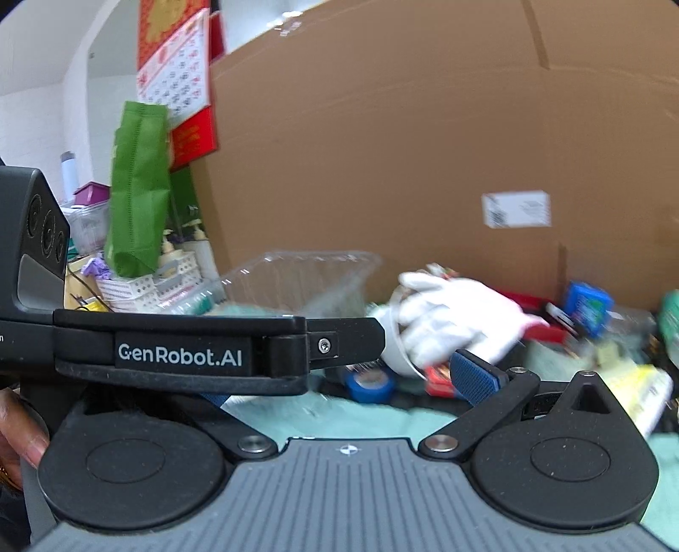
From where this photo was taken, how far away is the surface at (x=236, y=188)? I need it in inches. around 21.9 in
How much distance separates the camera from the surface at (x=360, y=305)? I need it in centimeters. around 43.9 cm
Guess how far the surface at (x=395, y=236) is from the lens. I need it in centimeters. around 43.9 cm
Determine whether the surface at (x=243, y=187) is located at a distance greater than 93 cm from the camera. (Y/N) N
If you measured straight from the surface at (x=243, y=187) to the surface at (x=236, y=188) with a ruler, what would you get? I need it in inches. around 0.8 in
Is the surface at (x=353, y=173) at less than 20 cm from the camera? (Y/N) N
